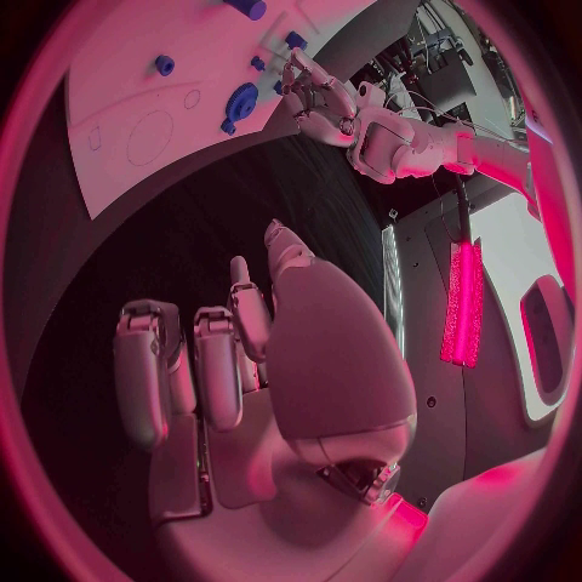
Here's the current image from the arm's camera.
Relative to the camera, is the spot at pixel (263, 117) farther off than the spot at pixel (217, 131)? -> Yep.
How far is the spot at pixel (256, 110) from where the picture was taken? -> ~25.9 centimeters.
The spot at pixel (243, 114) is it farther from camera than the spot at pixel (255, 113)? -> Nope.
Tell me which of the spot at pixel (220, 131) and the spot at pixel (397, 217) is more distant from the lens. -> The spot at pixel (397, 217).
